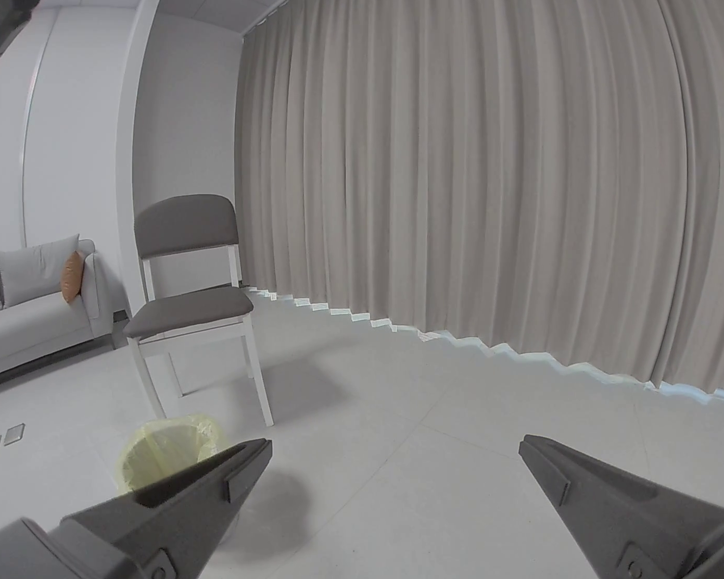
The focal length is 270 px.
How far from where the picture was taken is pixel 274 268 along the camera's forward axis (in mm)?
2498

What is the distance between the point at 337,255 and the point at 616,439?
1874 millimetres

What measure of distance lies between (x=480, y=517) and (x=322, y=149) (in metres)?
2.126

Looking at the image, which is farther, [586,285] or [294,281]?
[294,281]

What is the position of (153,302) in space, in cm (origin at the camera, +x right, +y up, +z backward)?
(-74.5, -3.4, -84.1)

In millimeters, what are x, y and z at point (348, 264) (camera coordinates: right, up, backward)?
(-95, 175, -1872)

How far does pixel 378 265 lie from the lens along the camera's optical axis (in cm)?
170.5

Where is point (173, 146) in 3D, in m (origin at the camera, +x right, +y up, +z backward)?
(-1.817, 1.365, -2.155)

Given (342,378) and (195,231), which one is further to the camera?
(342,378)

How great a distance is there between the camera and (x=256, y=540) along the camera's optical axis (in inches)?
17.97

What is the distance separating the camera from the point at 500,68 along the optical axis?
977mm

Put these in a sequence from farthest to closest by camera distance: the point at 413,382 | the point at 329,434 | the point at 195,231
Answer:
the point at 413,382, the point at 195,231, the point at 329,434

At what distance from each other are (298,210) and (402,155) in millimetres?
998

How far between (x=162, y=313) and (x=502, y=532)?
3.547 ft

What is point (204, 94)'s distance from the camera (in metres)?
2.244

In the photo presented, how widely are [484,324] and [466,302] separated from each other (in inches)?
5.94

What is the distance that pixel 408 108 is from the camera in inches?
54.32

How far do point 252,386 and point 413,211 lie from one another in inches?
48.45

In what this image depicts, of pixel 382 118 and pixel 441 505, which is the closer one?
pixel 441 505

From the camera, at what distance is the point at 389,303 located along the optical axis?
1747mm

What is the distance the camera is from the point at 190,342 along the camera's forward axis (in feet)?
2.306

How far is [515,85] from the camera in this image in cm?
98.0

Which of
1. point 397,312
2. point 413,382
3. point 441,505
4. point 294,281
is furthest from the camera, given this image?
point 294,281
